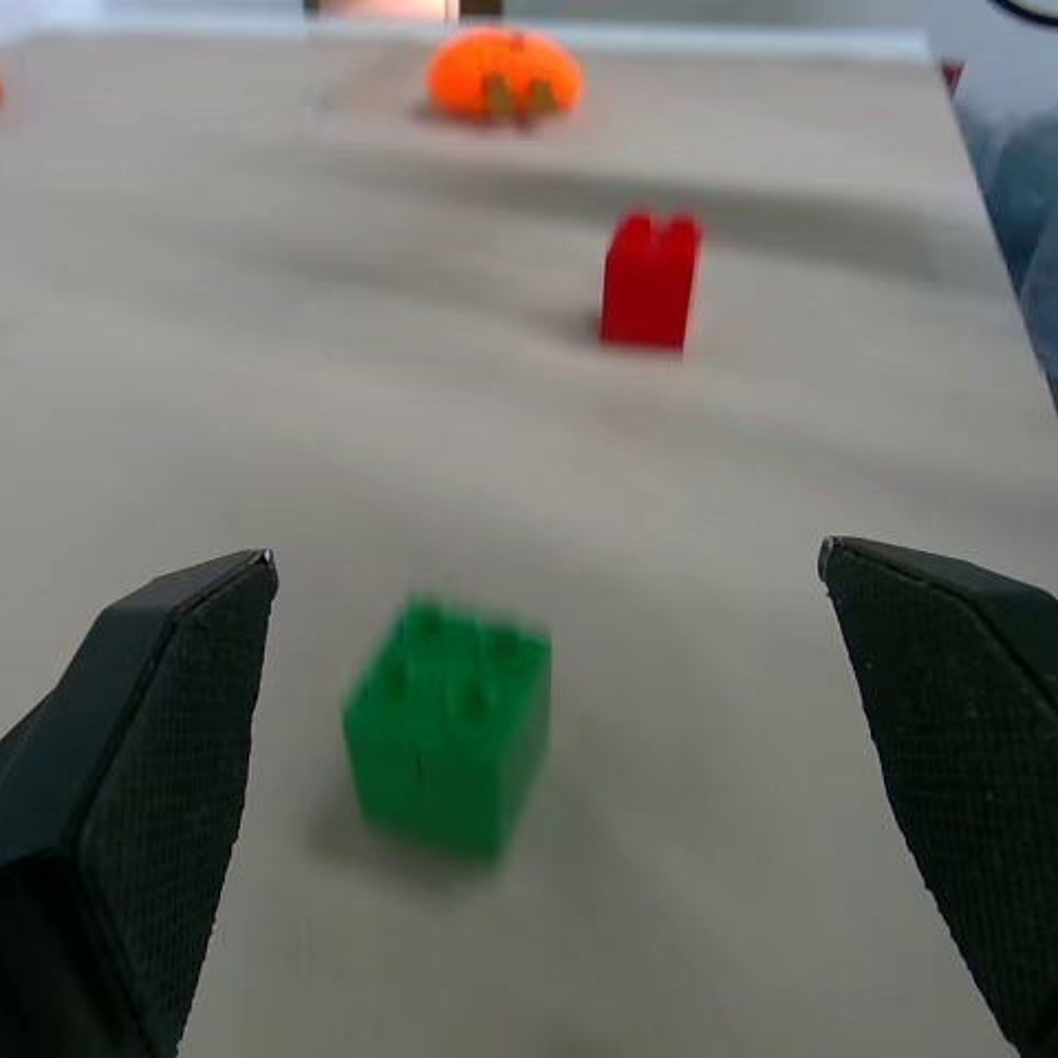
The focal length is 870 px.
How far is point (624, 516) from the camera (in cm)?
25.1
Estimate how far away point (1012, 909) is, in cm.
6.8
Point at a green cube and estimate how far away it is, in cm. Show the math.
Location: (446, 710)
Edges: (409, 833), (485, 619)
Apparent size = √((485 − 409)² + (833 − 619)²) = 227 px
Physical size ≈ 4.4 cm
Distance from the camera = focal length × physical size / apparent size = 870 × 4.4 / 227 = 16.9 cm
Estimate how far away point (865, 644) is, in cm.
9.3
